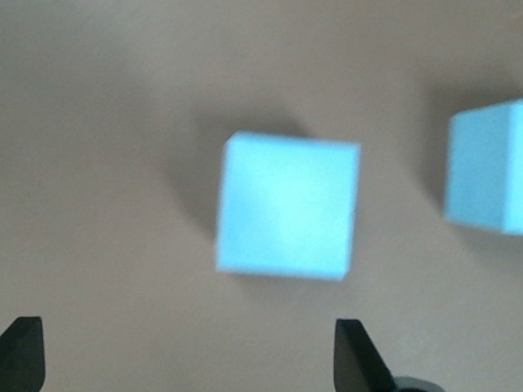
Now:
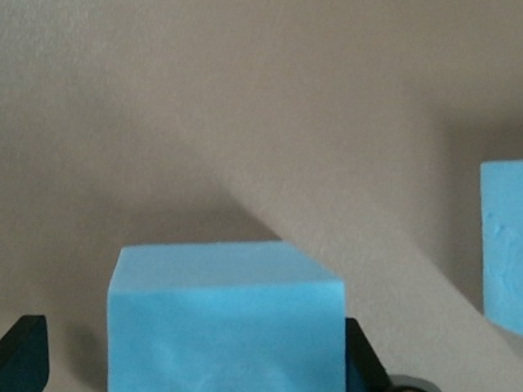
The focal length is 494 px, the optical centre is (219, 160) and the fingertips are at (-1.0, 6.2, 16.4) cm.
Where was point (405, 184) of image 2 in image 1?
[398, 123]
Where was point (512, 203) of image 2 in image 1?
[465, 138]
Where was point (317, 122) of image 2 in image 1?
[345, 75]
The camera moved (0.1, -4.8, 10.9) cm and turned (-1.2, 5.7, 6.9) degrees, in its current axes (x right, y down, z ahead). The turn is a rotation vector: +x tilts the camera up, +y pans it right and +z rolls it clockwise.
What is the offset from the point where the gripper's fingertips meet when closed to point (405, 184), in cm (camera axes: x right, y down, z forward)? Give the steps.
Match in image 1: (398, 123)
Lens distortion: small
With the camera's turn undone = (398, 123) rotated by (1.2, -5.7, -6.9) degrees = (338, 96)
Shift in y = 96 − 184 = -88 px
Pixels from centre = 96 − 160 = -64 px
Depth = (focal length × move down − pixels from centre × move ahead) / shift = (494 × (-4.8) − (-64) × 10.9) / (-88) = (-2371.2 − (-697.6)) / (-88) = -1673.6 / (-88) = 19.0 cm
Right of the camera = (x − centre x) × depth / focal length = (405 − 219) × 19.0 / 494 = 7.2 cm
Down from the camera = (y − centre y) × depth / focal length = (184 − 160) × 19.0 / 494 = 0.9 cm
Offset = (right, down, depth) − fingertips = (7.2, 0.9, 19.0) − (-1.0, 6.2, 16.4) = (8.2, -5.3, 2.6) cm
Between the fingers? no
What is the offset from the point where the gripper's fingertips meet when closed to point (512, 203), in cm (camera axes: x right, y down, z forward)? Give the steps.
Match in image 1: (465, 138)
Lens distortion: small
With the camera's turn undone = (465, 138) rotated by (1.2, -5.7, -6.9) degrees = (402, 103)
Shift in x = 402 − 512 = -110 px
Pixels from centre = 402 − 219 = 183 px
Depth = (focal length × move right − pixels from centre × move ahead) / shift = (494 × 0.1 − 183 × 10.9) / (-110) = (49.4 − 1994.7) / (-110) = -1945.3 / (-110) = 17.7 cm
Right of the camera = (x − centre x) × depth / focal length = (512 − 219) × 17.7 / 494 = 10.5 cm
Down from the camera = (y − centre y) × depth / focal length = (203 − 160) × 17.7 / 494 = 1.5 cm
Offset = (right, down, depth) − fingertips = (10.5, 1.5, 17.7) − (-1.0, 6.2, 16.4) = (11.5, -4.7, 1.3) cm
Between the fingers? no
